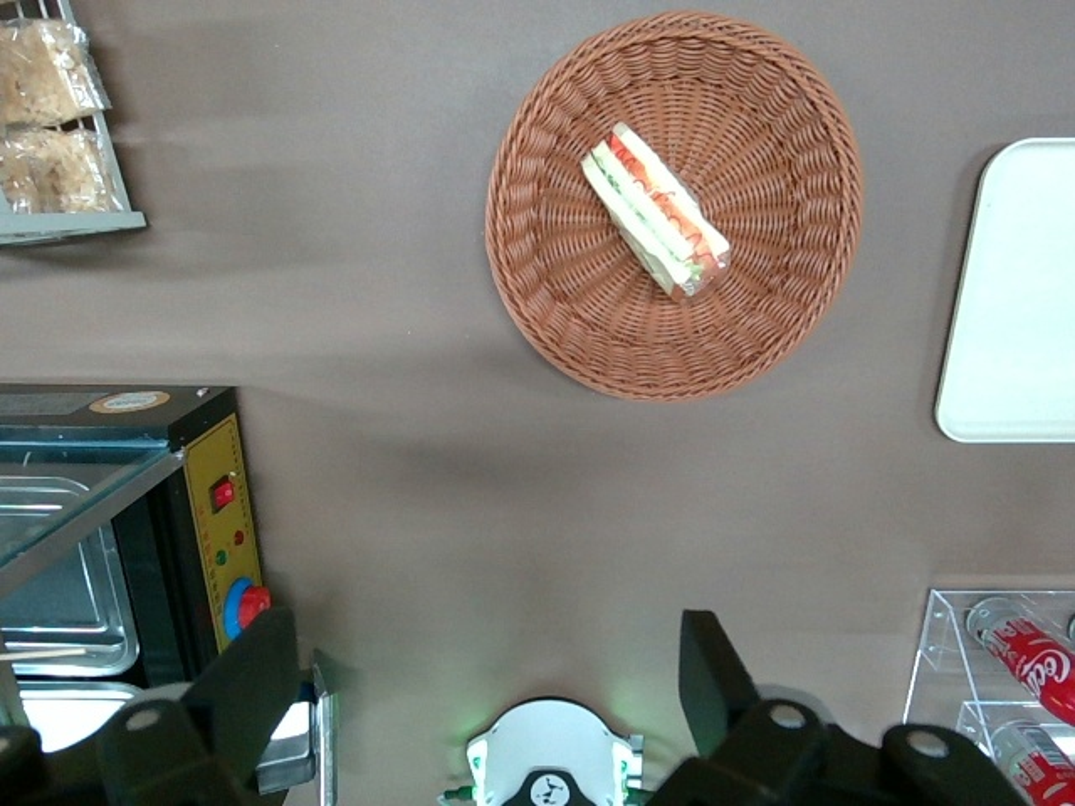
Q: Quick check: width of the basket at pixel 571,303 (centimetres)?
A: 28.9 centimetres.
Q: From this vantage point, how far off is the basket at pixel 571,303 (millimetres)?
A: 574 millimetres.
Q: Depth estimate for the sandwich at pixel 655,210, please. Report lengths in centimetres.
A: 46.2 centimetres.
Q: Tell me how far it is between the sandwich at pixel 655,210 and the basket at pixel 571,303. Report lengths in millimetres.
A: 133 millimetres.
